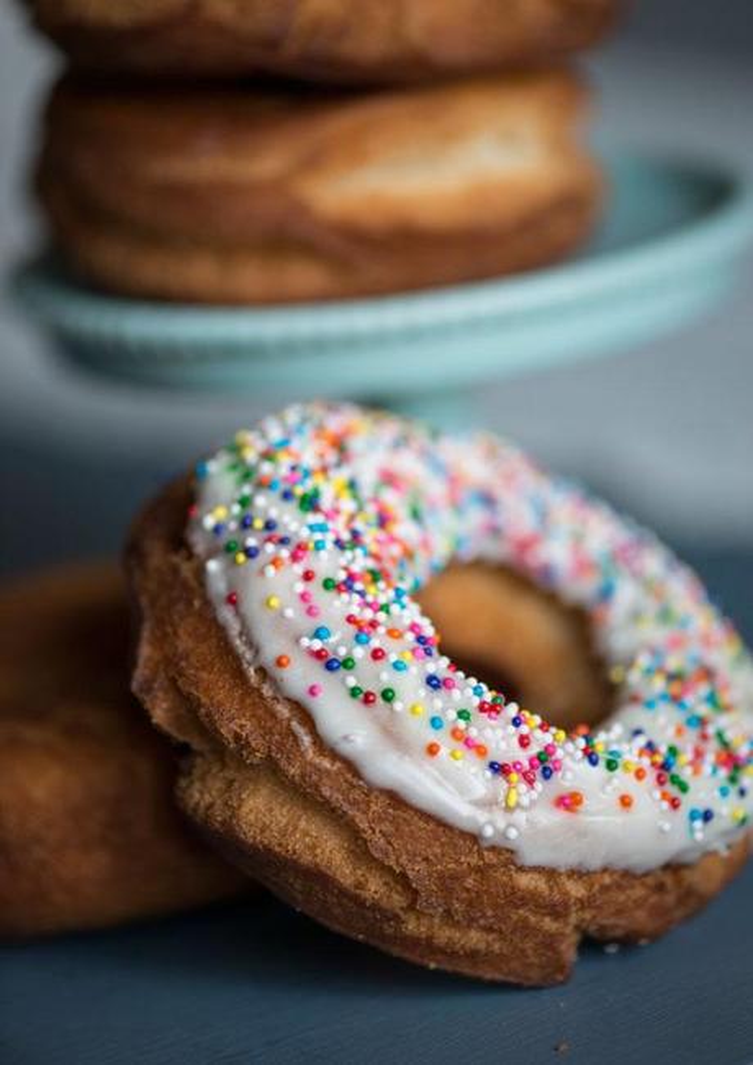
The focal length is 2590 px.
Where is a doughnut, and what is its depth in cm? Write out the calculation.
Pixel: (313, 189)
Edges: (43, 194), (598, 179)
Size in pixels = √((598 - 43)² + (194 - 179)²) = 555 px
Real size ≈ 8.8 cm
Distance from the camera = focal length × real size / size in pixels = 2590 × 8.8 / 555 = 41.1 cm
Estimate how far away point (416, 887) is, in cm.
31.7
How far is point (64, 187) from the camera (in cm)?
42.4
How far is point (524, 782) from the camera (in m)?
0.319
